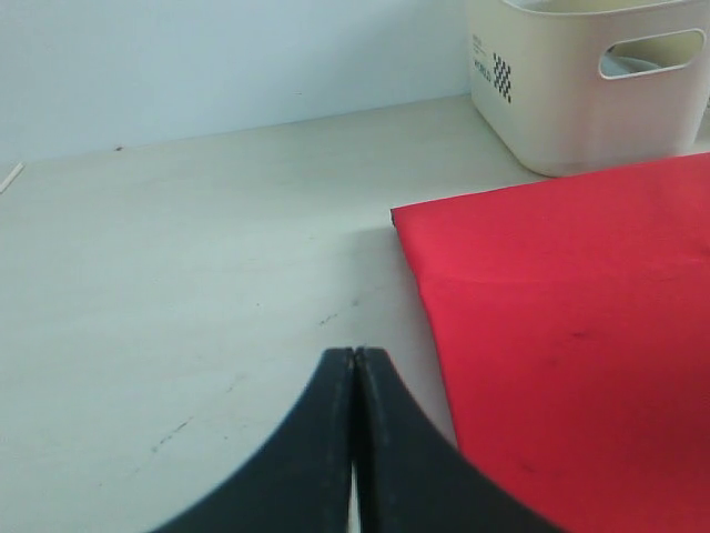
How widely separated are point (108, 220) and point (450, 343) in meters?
0.367

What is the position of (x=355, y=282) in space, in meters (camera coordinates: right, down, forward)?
(0.002, 0.030, 0.401)

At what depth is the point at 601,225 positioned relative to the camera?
15.28 inches

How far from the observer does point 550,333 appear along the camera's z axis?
318 mm

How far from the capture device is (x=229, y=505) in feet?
0.205

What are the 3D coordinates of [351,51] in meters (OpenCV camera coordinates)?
(-0.002, -0.212, 0.613)

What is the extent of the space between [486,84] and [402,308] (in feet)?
0.916

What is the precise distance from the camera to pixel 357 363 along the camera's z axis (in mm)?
107

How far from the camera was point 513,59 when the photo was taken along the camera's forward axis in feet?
1.481

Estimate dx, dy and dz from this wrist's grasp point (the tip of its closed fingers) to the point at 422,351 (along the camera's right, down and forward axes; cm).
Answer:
(4.1, 3.6, 21.9)

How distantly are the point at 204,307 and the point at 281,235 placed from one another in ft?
0.309

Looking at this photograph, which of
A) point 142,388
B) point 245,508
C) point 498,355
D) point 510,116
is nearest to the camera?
point 245,508

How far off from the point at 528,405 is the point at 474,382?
2.9 cm

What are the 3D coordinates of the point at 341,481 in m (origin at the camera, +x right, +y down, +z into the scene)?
(-0.002, 0.031, 0.071)

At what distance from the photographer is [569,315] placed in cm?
32.8

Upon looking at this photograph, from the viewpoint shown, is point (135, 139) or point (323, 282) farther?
point (135, 139)

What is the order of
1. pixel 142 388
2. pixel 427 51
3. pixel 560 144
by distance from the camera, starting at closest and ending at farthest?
pixel 142 388 < pixel 560 144 < pixel 427 51

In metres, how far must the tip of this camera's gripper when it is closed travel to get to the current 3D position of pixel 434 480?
0.051

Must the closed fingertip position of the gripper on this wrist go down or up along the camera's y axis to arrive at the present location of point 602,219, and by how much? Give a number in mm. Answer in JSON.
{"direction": "up", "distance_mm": 48}

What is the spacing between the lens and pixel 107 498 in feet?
0.948

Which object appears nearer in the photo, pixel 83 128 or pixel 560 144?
pixel 560 144

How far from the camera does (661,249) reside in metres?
0.365

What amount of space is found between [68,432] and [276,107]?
1.399ft

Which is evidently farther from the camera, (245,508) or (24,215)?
(24,215)

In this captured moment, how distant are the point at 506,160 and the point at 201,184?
304mm

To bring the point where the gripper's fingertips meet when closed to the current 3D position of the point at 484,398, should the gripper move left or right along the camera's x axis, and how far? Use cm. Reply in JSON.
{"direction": "right", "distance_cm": 6.7}

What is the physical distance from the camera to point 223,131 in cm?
66.0
